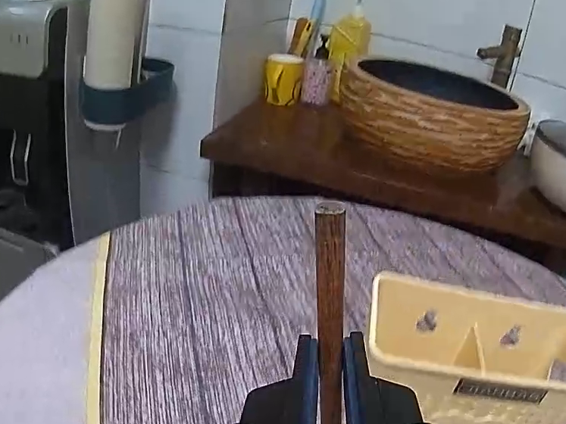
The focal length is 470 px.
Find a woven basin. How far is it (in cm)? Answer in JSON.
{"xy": [433, 115], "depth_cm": 73.0}
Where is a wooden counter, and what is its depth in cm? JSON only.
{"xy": [298, 152], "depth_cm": 81.1}
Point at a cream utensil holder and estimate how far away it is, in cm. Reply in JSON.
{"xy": [480, 381], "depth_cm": 21.8}
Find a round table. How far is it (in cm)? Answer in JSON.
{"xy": [207, 312], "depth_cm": 42.4}
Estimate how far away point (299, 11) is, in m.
1.08
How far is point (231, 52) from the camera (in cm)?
83.2
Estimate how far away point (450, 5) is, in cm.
100.9
